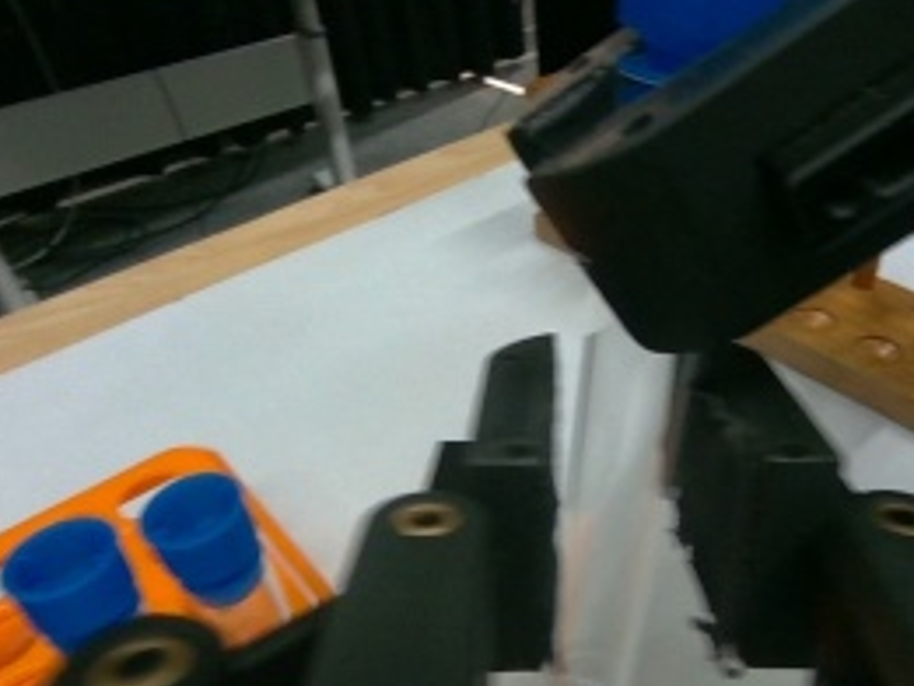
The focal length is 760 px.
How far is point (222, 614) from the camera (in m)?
0.131
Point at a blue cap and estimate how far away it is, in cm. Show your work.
Pixel: (197, 519)
Edge pixels: (172, 483), (247, 588)
Apparent size = sqrt((247 - 172)^2 + (588 - 483)^2) = 129 px
True size ≈ 2.2 cm
Distance = focal length * true size / apparent size = 760 * 2.2 / 129 = 13.0 cm
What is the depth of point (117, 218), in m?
1.865
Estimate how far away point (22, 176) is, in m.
1.452
